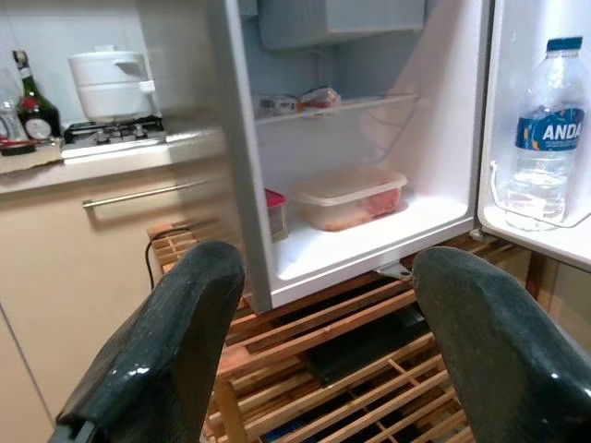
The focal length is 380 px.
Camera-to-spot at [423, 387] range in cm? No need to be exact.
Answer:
The spot at [423, 387] sits about 58 cm away.
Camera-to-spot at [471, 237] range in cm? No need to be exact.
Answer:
The spot at [471, 237] sits about 61 cm away.
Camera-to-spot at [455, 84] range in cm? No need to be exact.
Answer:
The spot at [455, 84] sits about 56 cm away.
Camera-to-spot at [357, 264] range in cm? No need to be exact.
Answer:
The spot at [357, 264] sits about 52 cm away.
